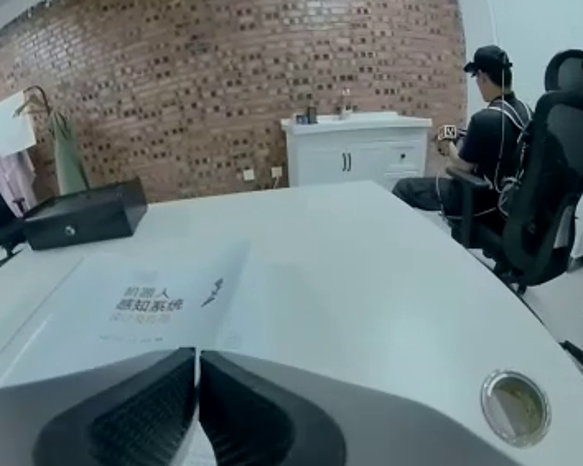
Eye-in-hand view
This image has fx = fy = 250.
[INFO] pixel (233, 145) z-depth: 203 cm
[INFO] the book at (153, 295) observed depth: 26 cm
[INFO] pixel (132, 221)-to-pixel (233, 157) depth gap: 169 cm
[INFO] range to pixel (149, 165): 195 cm
